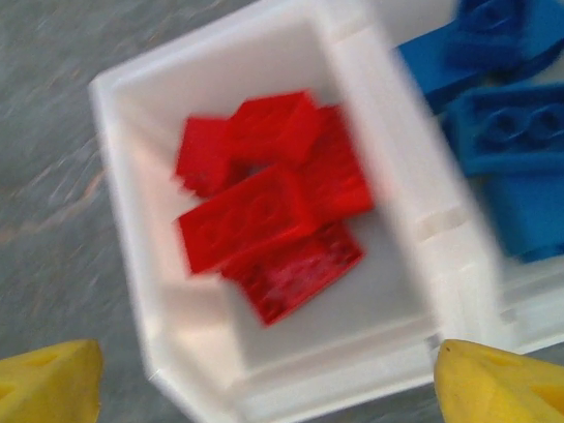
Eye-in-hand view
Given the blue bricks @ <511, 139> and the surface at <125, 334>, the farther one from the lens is the surface at <125, 334>.
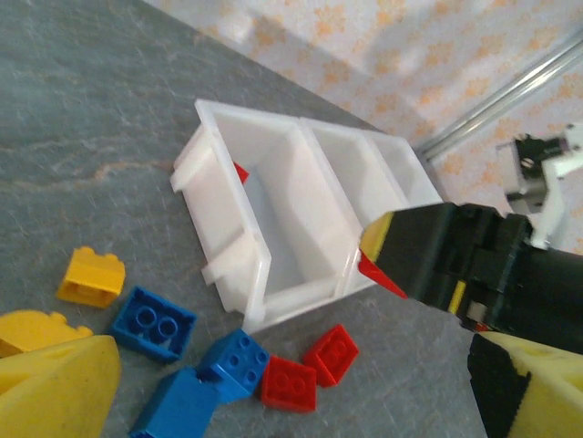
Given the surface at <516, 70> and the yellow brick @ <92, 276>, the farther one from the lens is the surface at <516, 70>.
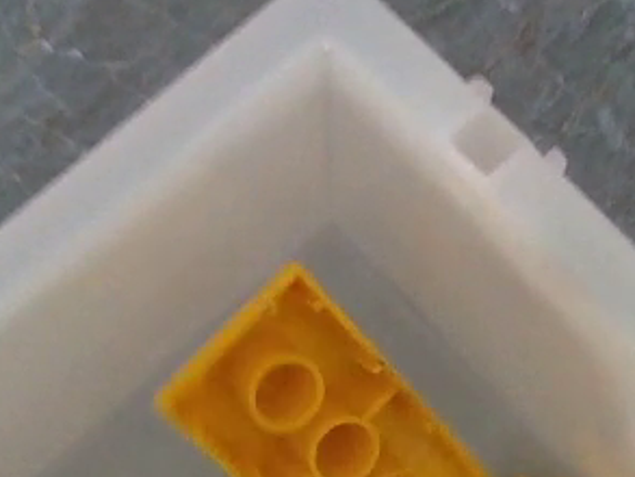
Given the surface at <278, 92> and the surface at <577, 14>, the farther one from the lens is the surface at <577, 14>.
